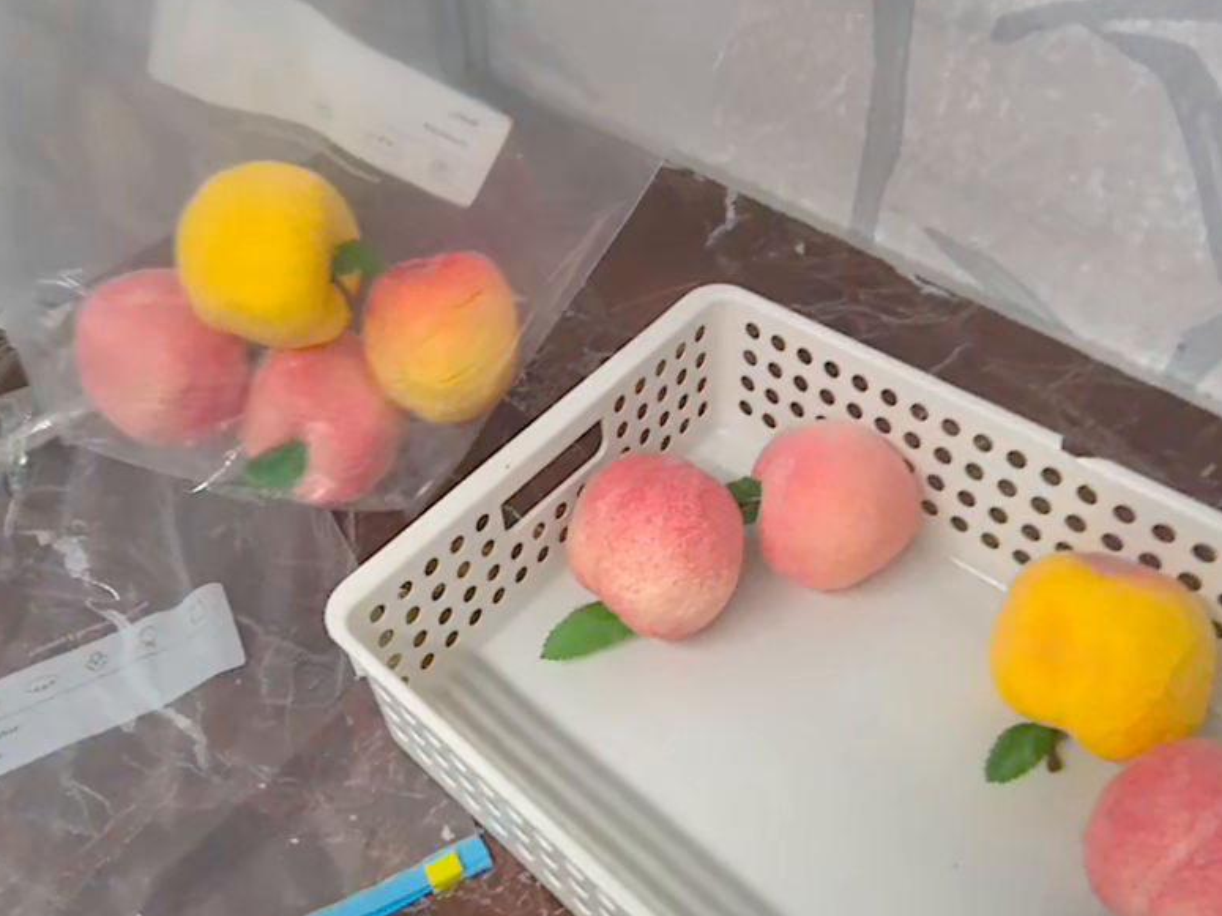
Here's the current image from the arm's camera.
the red peach at column 656, row 530 - width - 0.075 meters
the white perforated basket at column 741, row 793 distance to camera - 0.433 meters
